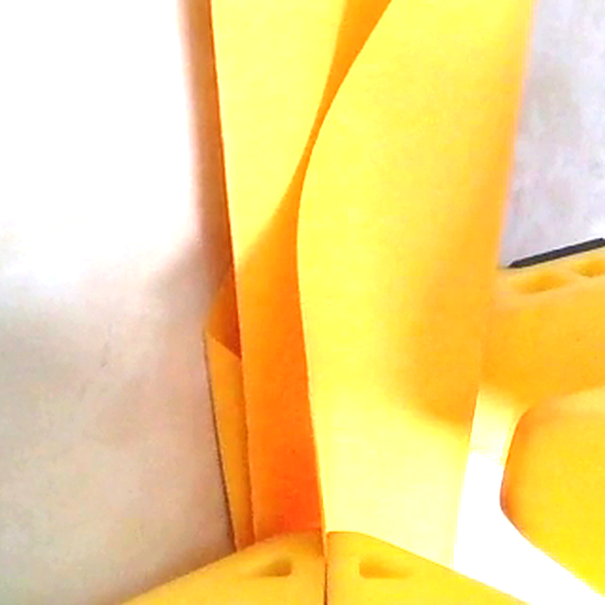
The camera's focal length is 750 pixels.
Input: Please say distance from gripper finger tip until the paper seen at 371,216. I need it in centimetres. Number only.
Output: 4
